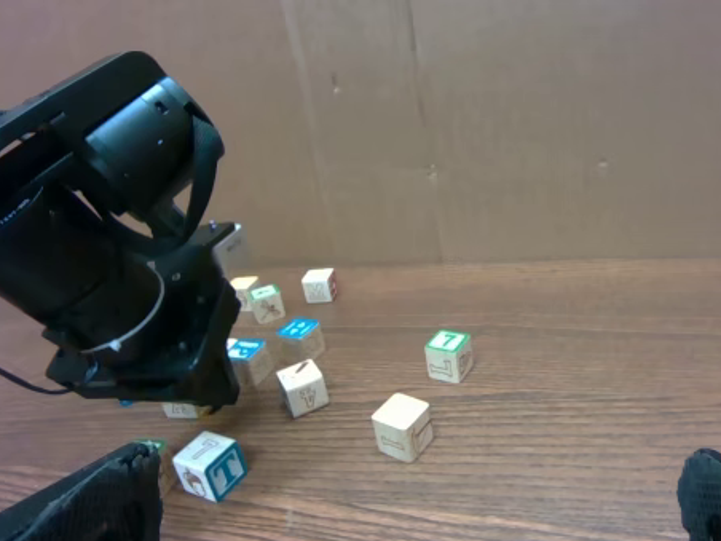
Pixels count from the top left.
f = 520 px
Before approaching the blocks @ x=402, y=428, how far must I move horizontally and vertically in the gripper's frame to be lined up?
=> Move 2.2cm to the left and 15.5cm down.
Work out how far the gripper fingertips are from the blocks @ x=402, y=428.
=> About 25.2cm straight-line.
